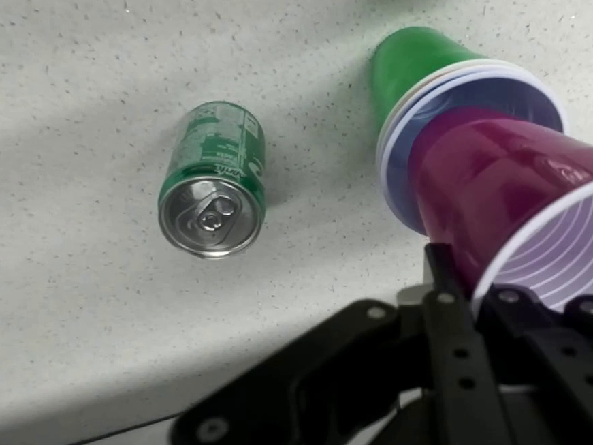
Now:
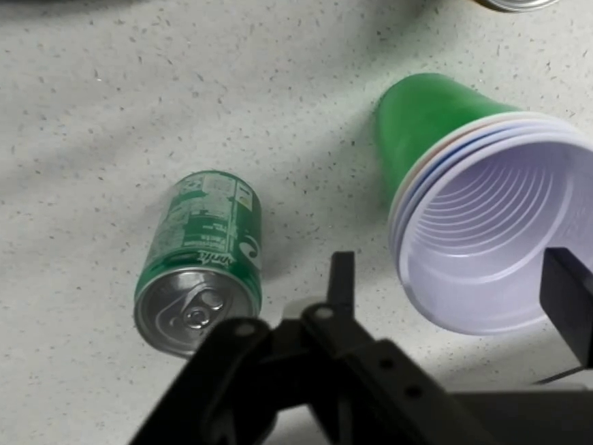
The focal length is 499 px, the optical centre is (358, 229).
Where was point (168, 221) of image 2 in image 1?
[186, 140]
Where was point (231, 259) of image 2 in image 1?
[241, 173]
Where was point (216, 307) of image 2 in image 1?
[227, 213]
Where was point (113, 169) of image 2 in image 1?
[135, 94]
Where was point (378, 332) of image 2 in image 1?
[361, 262]
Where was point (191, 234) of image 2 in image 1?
[208, 151]
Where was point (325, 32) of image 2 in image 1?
out of view
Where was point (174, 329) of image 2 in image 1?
[190, 231]
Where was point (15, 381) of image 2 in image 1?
[35, 283]
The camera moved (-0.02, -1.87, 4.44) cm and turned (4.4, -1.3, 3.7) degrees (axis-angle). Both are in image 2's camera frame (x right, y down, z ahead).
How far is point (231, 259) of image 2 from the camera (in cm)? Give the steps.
Match in image 1: (241, 173)
Lens distortion: small
Without the rotation = (241, 173) rotated by (-4.4, 1.3, -3.7) degrees = (251, 219)
Disparity in y = 219 − 259 = -40 px
Pixels from centre = 219 − 229 = -10 px
Depth = (focal length × move down − pixels from centre × move ahead) / disparity = (499 × (-1.87) − (-10) × 4.44) / (-40) = (-933.13 − (-44.4)) / (-40) = -888.73 / (-40) = 22.2 cm
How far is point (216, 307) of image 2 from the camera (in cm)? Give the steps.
Match in image 1: (227, 213)
Lens distortion: small
Without the rotation = (227, 213) rotated by (-4.4, 1.3, -3.7) degrees = (239, 259)
Disparity in y = 259 − 307 = -48 px
Pixels from centre = 259 − 229 = 30 px
Depth = (focal length × move down − pixels from centre × move ahead) / disparity = (499 × (-1.87) − 30 × 4.44) / (-48) = (-933.13 − 133.2) / (-48) = -1066.33 / (-48) = 22.2 cm
